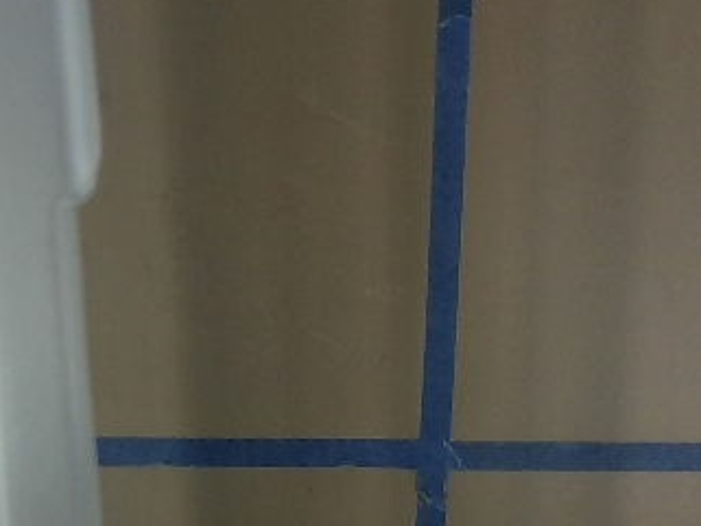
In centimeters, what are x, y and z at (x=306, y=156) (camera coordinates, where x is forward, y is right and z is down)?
(31.3, -1.4, -3.3)

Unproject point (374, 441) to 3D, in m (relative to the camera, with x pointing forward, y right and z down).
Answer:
(0.329, 0.008, 0.058)

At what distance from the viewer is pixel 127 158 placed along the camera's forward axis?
30.7 centimetres

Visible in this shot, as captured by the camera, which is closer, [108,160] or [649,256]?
[108,160]

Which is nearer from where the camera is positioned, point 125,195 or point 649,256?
point 125,195

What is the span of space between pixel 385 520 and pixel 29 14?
19.5 centimetres

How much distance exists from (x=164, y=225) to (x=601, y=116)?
13.7 cm

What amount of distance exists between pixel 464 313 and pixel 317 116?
0.077 m

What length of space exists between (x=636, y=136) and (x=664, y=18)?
0.035 metres

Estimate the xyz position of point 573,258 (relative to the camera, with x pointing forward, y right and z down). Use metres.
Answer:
(0.327, 0.069, -0.001)

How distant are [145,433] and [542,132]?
15.6cm

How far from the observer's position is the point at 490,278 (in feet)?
1.066

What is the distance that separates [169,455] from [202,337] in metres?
0.041

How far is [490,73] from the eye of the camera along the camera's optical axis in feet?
1.033

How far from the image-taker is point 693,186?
327mm

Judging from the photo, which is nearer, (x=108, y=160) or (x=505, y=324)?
(x=108, y=160)

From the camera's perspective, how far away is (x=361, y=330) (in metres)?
0.323

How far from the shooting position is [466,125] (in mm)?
317

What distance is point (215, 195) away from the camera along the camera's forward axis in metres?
0.312

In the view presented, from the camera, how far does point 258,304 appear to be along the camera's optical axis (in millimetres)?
318

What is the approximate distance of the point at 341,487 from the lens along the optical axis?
331 mm
